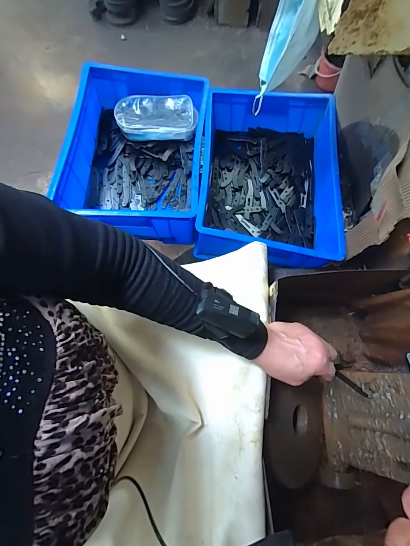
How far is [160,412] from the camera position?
18.57 inches

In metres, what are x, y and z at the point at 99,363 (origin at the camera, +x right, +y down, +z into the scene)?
(-0.096, 0.082, 0.261)

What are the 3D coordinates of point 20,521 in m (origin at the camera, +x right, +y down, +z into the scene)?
(-0.125, 0.168, 0.194)

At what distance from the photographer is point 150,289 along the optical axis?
31.8 cm

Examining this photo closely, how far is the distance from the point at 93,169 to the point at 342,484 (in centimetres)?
84.6

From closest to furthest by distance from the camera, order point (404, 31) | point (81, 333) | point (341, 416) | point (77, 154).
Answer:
point (81, 333)
point (404, 31)
point (341, 416)
point (77, 154)

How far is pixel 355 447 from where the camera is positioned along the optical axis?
48.0cm

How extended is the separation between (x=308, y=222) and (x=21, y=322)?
24.70 inches

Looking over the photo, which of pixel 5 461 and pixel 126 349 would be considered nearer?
pixel 5 461

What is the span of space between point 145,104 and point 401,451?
87.8 centimetres

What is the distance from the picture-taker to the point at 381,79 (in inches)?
19.41

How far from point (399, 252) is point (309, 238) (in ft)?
0.667

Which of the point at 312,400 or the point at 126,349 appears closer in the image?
the point at 126,349

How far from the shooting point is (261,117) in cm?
73.7

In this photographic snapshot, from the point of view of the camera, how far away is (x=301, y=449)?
49.0 cm

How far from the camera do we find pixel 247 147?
773 millimetres

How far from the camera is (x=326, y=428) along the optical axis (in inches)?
20.87

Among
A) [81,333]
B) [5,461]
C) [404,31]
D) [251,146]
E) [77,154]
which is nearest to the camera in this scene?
[5,461]

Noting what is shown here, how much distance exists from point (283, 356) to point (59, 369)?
0.869 feet

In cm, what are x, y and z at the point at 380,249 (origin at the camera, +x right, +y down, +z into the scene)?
(33.3, -4.5, 54.3)

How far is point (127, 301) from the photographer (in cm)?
32.7

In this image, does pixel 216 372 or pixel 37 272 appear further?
pixel 216 372

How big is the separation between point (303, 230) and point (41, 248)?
1.956 feet
